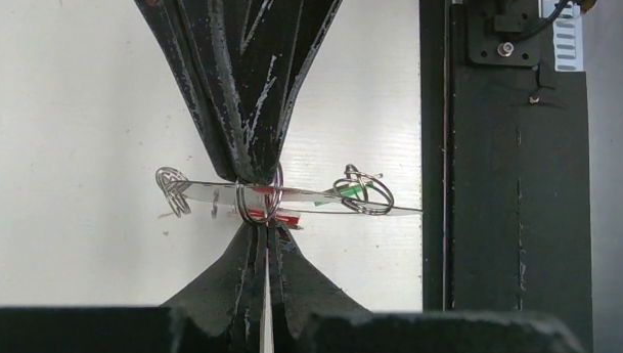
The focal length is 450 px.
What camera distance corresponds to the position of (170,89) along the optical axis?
16.01 inches

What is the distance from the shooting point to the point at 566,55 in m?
0.452

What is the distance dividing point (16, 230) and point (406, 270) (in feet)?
1.166

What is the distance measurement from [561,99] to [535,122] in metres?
0.035

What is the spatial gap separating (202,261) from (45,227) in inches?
5.74

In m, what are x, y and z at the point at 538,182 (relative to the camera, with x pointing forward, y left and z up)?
(0.434, -0.212, -0.006)

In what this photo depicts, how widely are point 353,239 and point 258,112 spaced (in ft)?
0.986

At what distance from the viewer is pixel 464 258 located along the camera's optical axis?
16.53 inches

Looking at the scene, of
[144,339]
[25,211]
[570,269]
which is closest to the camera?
[144,339]

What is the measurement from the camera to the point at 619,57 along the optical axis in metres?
0.458

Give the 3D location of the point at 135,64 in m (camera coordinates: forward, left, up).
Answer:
(0.406, 0.166, 0.105)

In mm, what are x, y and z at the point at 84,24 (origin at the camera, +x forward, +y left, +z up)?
(405, 217, 146)

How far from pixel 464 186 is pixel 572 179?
103 mm

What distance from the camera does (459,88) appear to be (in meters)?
0.437

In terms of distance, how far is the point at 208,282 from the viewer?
0.090 meters

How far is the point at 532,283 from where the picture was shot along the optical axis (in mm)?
422

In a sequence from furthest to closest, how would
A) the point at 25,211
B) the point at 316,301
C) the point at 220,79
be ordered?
1. the point at 25,211
2. the point at 220,79
3. the point at 316,301

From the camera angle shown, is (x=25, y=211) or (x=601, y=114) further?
(x=601, y=114)

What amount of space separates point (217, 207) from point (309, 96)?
134 mm

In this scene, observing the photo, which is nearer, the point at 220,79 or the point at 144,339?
the point at 144,339

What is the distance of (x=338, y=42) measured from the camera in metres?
0.428

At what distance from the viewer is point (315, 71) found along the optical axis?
0.423 metres

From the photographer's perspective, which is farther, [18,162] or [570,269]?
[570,269]
